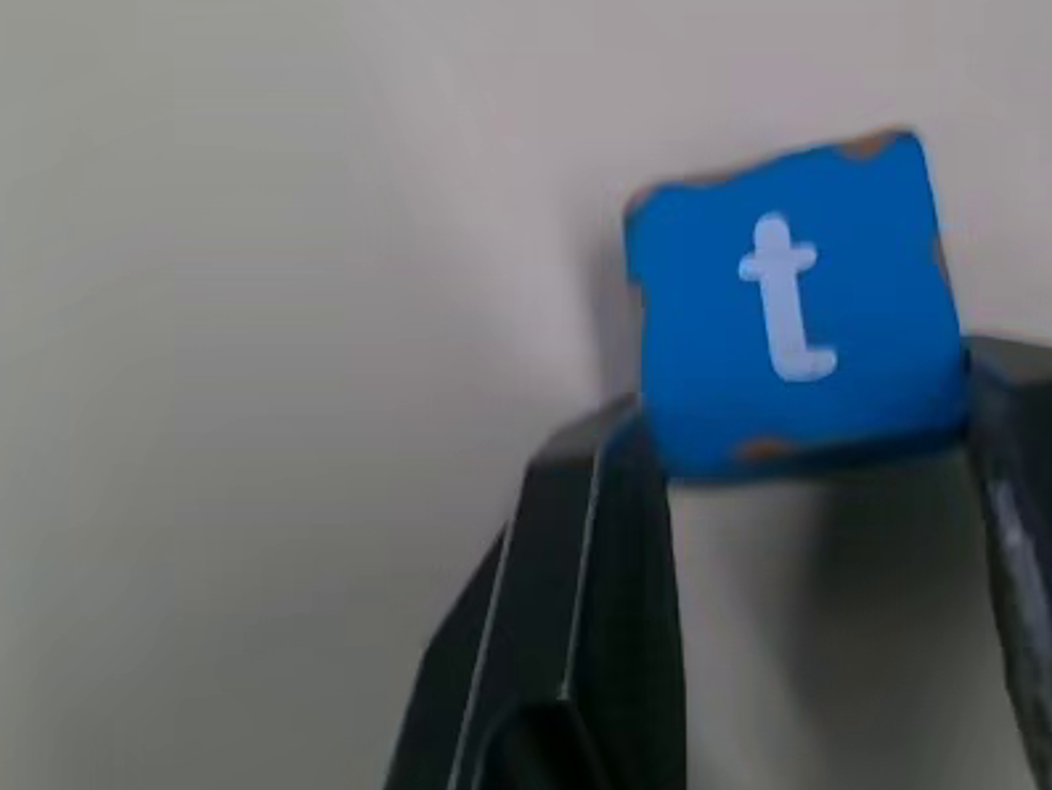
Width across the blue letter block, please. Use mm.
30 mm
